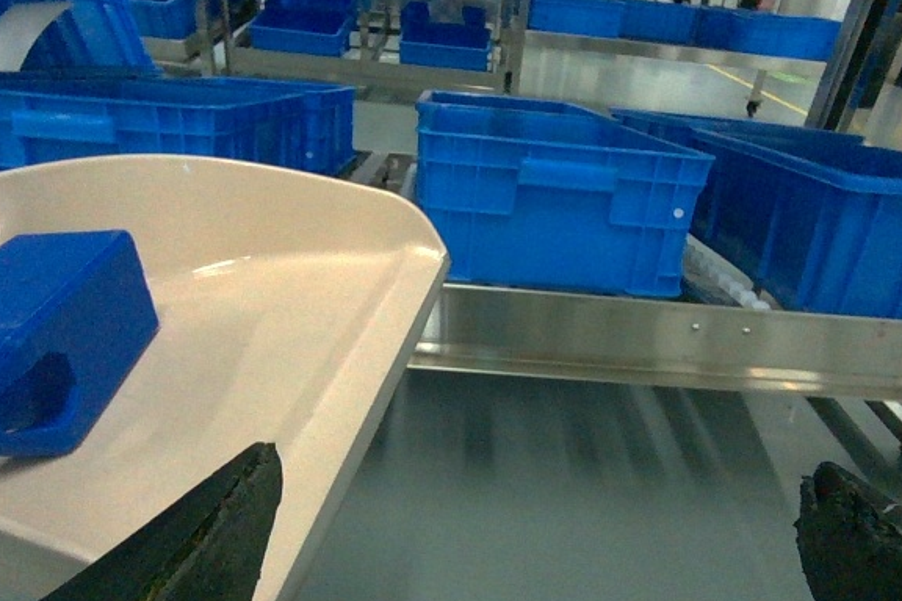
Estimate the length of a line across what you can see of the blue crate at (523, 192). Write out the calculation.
Physical size ≈ 28.6 cm
Opposite edges: (416, 183), (692, 207)
Apparent size = sqrt((692 - 416)^2 + (207 - 183)^2) = 277 px
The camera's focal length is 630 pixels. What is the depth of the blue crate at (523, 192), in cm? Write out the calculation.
Distance = focal length * physical size / apparent size = 630 * 28.6 / 277 = 65.0 cm
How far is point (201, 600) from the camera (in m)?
0.08
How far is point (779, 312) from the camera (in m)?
0.63
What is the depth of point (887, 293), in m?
0.65
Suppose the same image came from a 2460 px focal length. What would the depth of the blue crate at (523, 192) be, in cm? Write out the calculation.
Distance = focal length * physical size / apparent size = 2460 * 28.6 / 277 = 254.0 cm
